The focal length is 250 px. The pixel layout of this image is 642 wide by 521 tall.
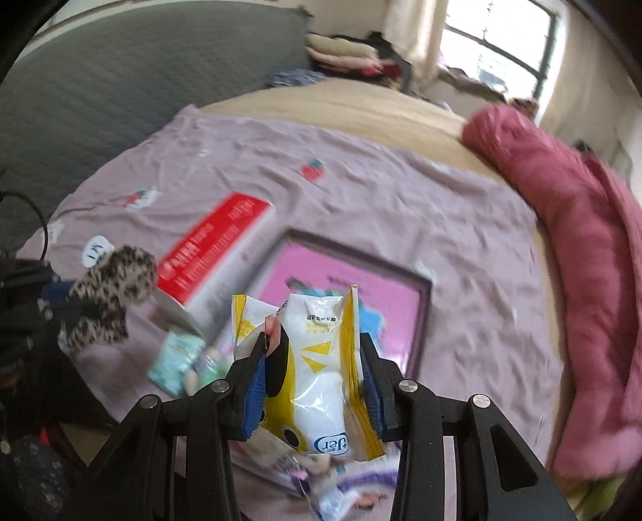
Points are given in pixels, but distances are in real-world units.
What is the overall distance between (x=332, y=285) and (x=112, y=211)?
0.50 m

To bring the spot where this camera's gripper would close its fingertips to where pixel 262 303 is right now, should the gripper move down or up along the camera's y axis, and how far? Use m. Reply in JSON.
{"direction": "up", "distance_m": 0.020}

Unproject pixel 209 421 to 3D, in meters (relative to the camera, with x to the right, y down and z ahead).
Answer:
(-0.033, 0.045, 0.061)

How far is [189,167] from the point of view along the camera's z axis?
19.93 inches

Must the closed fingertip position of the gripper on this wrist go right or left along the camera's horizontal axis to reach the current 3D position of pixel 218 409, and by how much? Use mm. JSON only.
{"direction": "left", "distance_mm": 33}

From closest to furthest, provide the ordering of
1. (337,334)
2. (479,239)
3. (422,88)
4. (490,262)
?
(337,334)
(490,262)
(479,239)
(422,88)

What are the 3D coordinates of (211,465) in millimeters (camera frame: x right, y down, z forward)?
(-27, 49, 45)

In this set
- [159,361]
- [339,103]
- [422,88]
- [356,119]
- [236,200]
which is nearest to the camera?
[159,361]

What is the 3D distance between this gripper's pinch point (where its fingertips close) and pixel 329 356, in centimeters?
3.5

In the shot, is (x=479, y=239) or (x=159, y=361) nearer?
(x=159, y=361)

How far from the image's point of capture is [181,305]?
0.714 ft

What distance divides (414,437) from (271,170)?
52.9 cm

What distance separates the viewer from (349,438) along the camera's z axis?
8.6cm

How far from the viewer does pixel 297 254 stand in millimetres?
358

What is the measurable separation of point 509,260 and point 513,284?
0.285 ft

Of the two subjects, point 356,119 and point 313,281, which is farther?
point 356,119

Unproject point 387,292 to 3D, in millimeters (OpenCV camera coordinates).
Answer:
(98, 25, 336)

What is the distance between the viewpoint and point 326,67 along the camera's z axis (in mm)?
1354

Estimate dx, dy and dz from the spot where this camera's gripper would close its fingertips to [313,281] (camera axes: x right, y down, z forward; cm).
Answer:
(-0.5, -2.7, 20.9)

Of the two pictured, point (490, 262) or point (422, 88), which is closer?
point (490, 262)

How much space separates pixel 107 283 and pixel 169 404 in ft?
0.33

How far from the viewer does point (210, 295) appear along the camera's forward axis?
0.806 ft

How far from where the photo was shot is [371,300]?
1.074 feet

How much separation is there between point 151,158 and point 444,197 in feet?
2.54

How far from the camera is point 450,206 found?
1.570 feet

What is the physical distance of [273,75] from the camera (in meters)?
1.09

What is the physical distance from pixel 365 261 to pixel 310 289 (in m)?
0.09
